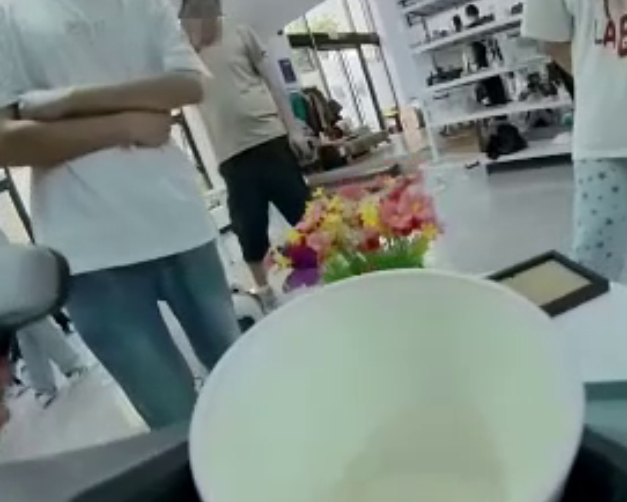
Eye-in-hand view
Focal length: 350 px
**Question:** Camera distance of the spot at (338, 211)?
**Answer:** 32.2cm

**Question:** Tell me how far into the scene the spot at (137, 452) sits, measured from the camera.
**Answer:** 5.7cm

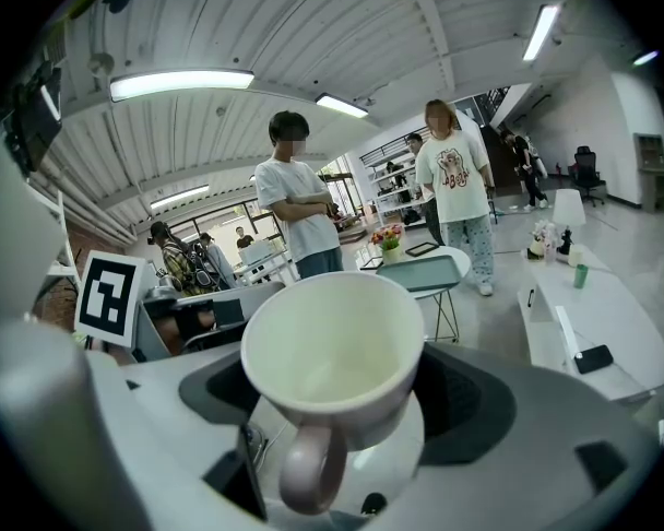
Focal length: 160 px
**Question:** Camera distance of the cup at (333, 351)?
**Answer:** 8.6cm

**Question:** Tell me how far into the scene the tray at (424, 273) sits, measured from the camera.
**Answer:** 59.3cm

